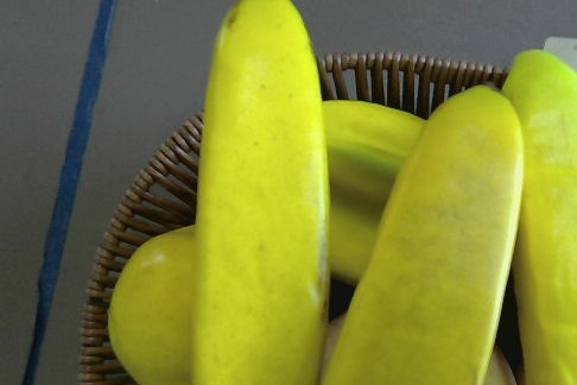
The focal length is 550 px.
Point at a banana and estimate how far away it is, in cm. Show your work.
Location: (404, 380)
Edges: (353, 301), (493, 342)
Apparent size = sqrt((493 - 353)^2 + (342 - 301)^2) = 146 px
Real size ≈ 3.6 cm
Distance from the camera = focal length * real size / apparent size = 550 * 3.6 / 146 = 13.6 cm
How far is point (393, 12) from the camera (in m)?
0.262
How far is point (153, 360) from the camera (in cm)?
17.4
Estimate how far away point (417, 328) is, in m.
0.134
